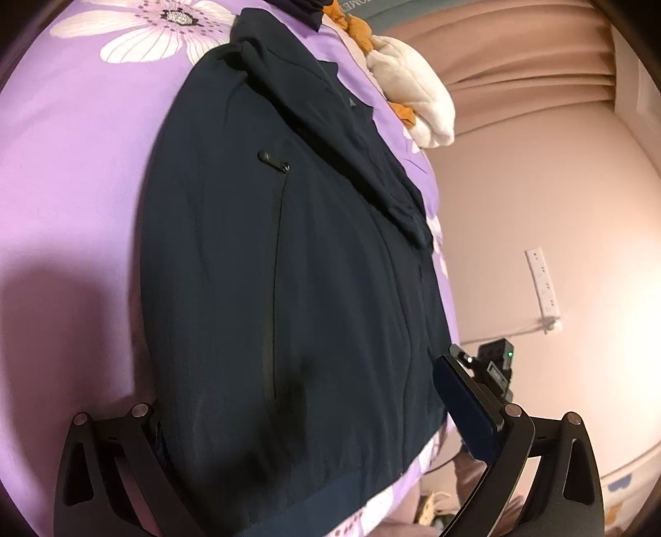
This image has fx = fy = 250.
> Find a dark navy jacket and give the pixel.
x=281, y=264
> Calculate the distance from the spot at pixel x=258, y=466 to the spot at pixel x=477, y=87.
They're about 167.1cm apart.
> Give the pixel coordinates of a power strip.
x=545, y=285
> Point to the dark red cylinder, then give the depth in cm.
I don't see any dark red cylinder in this image.
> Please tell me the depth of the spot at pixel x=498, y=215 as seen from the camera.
Roughly 106.4cm from the viewpoint.
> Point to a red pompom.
I don't see the red pompom anywhere in the frame.
